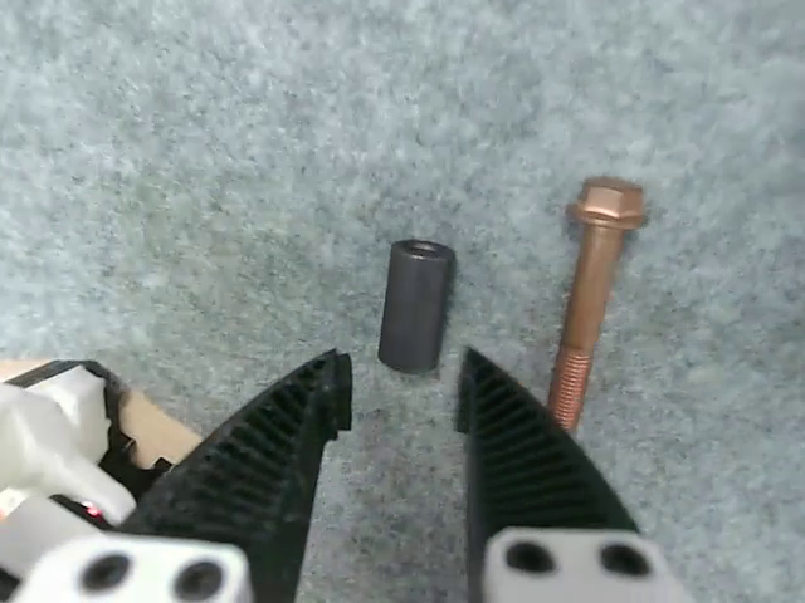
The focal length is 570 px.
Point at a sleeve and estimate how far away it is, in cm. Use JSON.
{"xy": [415, 305], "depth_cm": 15.5}
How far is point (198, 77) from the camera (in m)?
0.151
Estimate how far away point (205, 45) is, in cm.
14.8
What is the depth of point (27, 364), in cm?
18.6
